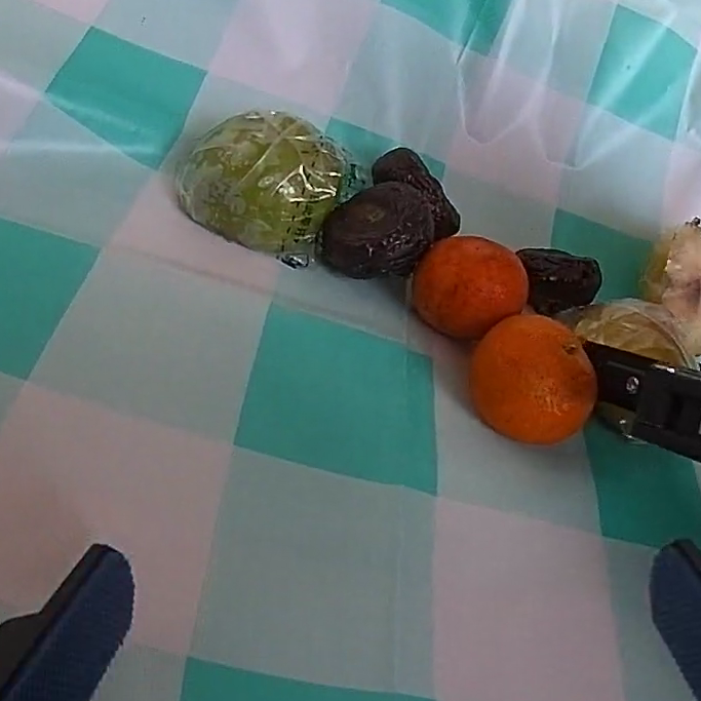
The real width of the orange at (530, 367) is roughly 3.9 centimetres.
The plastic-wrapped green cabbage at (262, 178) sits 19.9 centimetres from the camera.
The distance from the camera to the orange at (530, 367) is 18.6 centimetres.
